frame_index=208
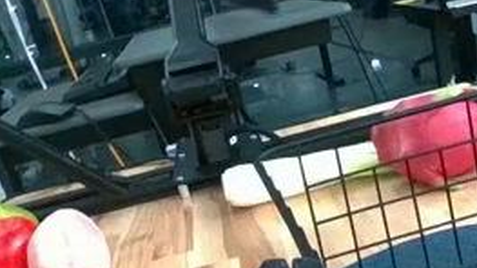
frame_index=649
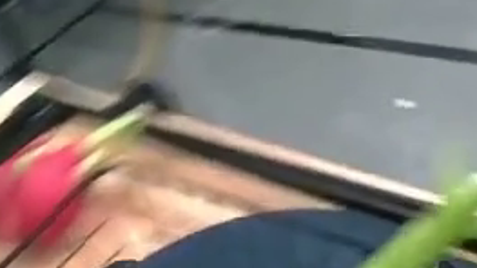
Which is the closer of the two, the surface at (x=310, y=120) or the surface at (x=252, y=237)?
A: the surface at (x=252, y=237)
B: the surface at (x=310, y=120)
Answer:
A
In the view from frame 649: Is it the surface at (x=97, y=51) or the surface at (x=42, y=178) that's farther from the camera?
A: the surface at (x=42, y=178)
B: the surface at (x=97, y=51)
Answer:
B
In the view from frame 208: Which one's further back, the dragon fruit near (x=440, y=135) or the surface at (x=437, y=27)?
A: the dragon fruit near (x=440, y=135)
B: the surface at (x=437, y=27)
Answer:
B
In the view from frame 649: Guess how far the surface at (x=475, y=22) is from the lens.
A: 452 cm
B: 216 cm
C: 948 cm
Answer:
B
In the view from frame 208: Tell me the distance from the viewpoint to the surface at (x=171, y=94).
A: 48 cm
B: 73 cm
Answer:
B
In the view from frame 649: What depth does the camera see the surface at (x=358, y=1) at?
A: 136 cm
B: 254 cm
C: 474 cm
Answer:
B
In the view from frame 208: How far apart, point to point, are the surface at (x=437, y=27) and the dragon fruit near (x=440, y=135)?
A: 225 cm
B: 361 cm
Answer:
A
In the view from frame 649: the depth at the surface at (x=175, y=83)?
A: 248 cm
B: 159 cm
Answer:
A
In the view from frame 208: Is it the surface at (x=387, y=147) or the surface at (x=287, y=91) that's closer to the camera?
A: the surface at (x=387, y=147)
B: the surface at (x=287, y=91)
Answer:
A
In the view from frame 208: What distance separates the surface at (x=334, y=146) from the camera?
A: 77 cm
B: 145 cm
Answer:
A
